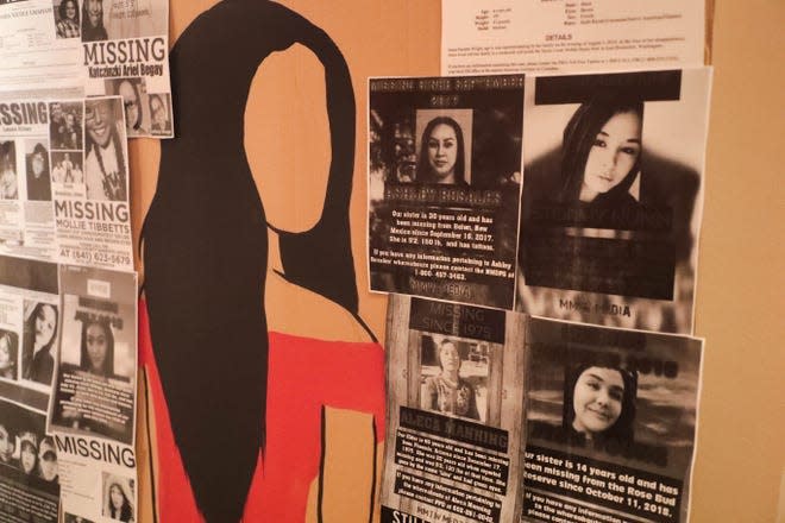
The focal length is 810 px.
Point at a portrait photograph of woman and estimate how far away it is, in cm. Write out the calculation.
Pixel: (613, 196)
Edge pixels: (605, 325), (620, 75)
Size in pixels = sqrt((620 - 605)^2 + (325 - 75)^2) = 250 px
Real size ≈ 27.0 cm
Depth = focal length * real size / size in pixels = 810 * 27.0 / 250 = 87.5 cm
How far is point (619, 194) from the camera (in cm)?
86.6
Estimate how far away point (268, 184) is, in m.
1.091
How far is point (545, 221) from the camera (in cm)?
90.8
